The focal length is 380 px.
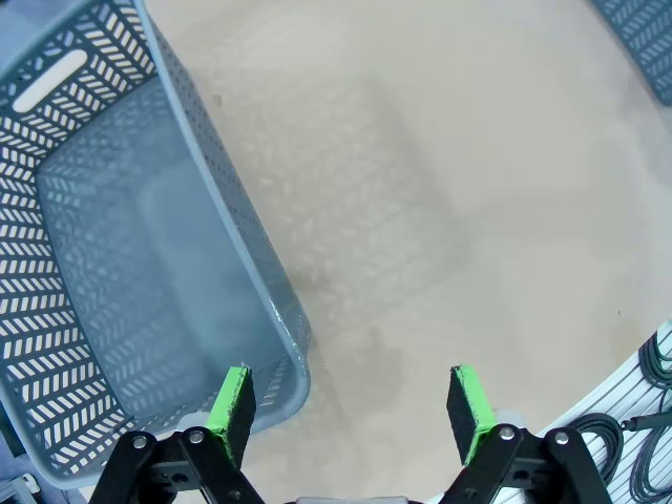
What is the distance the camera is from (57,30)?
0.621ft

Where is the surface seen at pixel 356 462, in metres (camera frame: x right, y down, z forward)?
(0.019, 0.182, 0.295)

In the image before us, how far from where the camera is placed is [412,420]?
0.965 ft

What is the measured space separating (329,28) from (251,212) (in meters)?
0.18

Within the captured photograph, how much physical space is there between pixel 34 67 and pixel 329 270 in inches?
11.64

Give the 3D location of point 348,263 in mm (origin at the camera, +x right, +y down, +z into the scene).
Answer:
(10, 9, 300)

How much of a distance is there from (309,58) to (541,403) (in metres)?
0.37

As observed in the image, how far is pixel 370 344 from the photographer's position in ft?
0.97

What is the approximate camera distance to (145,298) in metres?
0.30

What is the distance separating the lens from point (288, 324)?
0.19 metres

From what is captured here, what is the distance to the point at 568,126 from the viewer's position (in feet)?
0.97

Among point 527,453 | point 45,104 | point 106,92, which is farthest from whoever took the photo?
point 106,92

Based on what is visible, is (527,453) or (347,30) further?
(347,30)

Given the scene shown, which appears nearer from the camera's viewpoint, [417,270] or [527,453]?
[527,453]

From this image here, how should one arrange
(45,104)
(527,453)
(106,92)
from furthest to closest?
(106,92) → (45,104) → (527,453)

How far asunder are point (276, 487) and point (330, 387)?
113 mm

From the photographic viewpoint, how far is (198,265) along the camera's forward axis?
29.9 cm

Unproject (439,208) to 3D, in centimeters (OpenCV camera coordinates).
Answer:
(8.4, -3.5, 29.8)

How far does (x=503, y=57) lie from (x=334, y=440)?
376 mm

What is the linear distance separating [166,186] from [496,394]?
1.099 ft

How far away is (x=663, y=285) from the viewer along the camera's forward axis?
288mm

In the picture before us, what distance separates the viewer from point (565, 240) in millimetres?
293
